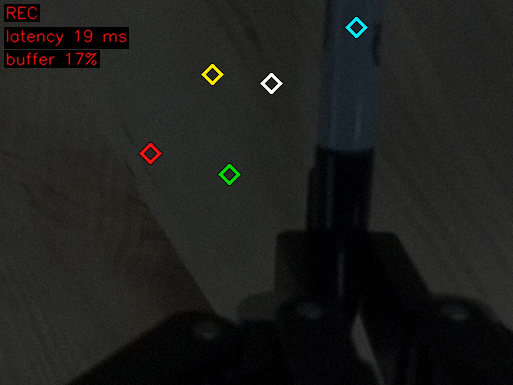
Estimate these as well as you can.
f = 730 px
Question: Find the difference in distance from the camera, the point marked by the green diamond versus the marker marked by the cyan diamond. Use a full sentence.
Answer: In this image, the point marked by the green diamond is behind the marker marked by the cyan diamond by roughly 48 mm.

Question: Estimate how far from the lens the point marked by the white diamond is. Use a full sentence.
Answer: The depth of the point marked by the white diamond is 194 mm.

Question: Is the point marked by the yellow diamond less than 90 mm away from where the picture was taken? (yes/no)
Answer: no

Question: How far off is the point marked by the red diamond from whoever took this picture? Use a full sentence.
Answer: The point marked by the red diamond lies at roughly 204 mm from the camera.

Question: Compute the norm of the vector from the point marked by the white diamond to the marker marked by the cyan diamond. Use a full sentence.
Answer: The actual distance between the point marked by the white diamond and the marker marked by the cyan diamond is close to 45 mm.

